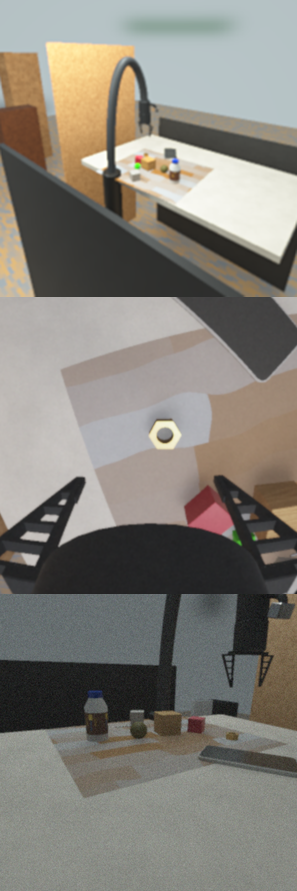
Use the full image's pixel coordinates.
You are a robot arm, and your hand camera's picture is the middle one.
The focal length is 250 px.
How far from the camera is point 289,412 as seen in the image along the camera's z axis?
23.5cm

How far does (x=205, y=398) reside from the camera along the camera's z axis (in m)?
0.233

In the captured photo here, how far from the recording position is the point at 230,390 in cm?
23.0

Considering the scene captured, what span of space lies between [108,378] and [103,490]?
0.118 meters

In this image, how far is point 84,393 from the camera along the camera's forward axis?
0.233 meters

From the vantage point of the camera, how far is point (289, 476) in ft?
0.849

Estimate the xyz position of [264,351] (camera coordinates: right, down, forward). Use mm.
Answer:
(110, -87, 209)

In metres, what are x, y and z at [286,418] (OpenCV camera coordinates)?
(0.145, -0.028, 0.237)

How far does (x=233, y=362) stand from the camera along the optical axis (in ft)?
0.725

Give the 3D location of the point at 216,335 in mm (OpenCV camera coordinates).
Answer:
(61, -99, 206)

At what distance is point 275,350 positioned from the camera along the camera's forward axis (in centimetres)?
20.8

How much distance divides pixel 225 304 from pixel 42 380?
18.9 centimetres

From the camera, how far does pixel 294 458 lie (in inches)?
9.91

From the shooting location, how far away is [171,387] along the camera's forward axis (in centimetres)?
23.0
